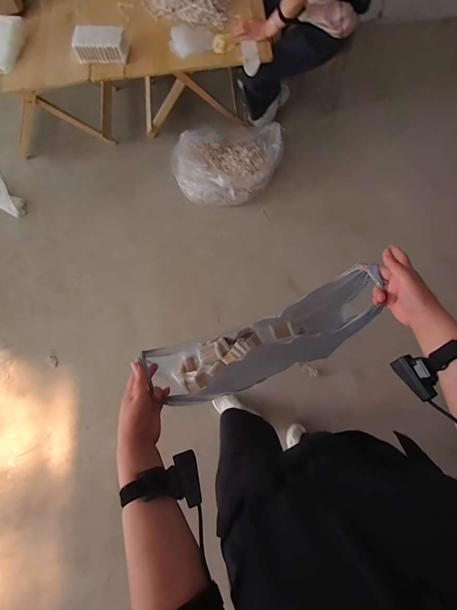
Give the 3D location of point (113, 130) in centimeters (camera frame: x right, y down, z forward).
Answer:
(-64.9, -99.2, 176.6)

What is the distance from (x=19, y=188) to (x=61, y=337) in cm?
89.1

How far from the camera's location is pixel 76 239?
1.671 m

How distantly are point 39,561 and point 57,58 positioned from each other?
2058 millimetres

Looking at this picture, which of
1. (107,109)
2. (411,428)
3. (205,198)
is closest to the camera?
(411,428)

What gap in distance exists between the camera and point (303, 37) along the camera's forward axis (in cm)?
147.1

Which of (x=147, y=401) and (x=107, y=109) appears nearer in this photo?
(x=147, y=401)

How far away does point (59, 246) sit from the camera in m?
1.655

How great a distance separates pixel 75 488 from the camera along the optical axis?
1.342 meters

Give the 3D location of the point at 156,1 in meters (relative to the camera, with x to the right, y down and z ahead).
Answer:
(-0.325, -1.370, 1.407)

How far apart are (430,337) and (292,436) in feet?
3.209

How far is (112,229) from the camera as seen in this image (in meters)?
1.691

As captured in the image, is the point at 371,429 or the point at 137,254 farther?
the point at 137,254

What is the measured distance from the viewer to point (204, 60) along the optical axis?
132.6 centimetres

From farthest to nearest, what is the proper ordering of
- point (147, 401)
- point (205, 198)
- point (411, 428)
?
point (205, 198) > point (411, 428) > point (147, 401)

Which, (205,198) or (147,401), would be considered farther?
(205,198)

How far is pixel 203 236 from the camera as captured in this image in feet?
5.567

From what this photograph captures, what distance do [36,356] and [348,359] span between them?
1.470m

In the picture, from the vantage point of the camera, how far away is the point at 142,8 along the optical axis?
1.401 m

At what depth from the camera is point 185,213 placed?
169.3 cm

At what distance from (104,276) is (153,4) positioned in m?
1.261

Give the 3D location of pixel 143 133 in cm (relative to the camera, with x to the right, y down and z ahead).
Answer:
(-48.8, -98.1, 178.5)

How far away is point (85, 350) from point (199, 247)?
0.782 m
